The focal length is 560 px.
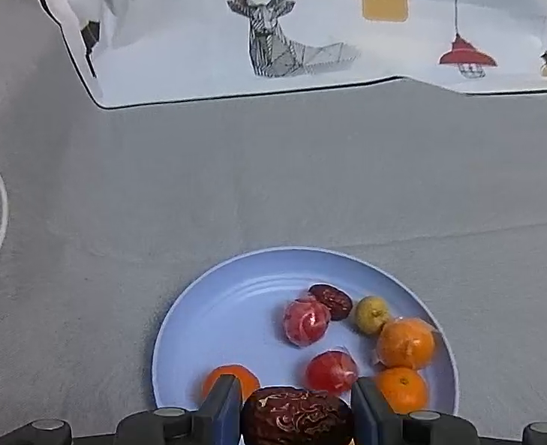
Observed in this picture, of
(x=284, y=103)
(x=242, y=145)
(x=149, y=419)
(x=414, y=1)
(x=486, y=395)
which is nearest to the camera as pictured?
(x=149, y=419)

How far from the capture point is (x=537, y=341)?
0.394 m

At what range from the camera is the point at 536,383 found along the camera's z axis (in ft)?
1.208

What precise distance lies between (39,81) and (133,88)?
0.159 m

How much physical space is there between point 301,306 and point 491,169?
27.6cm

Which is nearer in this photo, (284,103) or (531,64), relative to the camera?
(284,103)

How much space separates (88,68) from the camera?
0.527 m

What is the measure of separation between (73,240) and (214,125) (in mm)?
198

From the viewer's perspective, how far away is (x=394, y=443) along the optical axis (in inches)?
3.94

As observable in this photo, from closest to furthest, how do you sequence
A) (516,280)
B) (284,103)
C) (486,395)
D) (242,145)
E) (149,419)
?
(149,419), (486,395), (516,280), (242,145), (284,103)

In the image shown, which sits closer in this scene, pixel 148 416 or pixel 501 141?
pixel 148 416

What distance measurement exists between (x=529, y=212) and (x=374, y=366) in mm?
239

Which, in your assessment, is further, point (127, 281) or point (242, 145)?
point (242, 145)

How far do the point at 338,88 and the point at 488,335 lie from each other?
311 mm

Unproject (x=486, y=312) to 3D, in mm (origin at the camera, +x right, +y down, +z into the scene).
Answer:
(167, 69, 411)

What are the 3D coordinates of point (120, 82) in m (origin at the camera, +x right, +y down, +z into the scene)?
(-0.161, -0.147, 0.560)

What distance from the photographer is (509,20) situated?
669 millimetres

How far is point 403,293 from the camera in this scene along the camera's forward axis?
1.277 ft

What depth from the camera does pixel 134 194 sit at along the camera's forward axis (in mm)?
456

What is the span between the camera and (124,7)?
572mm

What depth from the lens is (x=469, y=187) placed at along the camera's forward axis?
0.503 metres

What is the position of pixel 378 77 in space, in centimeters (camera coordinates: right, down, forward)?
(11.6, -16.3, 60.2)

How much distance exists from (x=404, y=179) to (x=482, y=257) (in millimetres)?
104
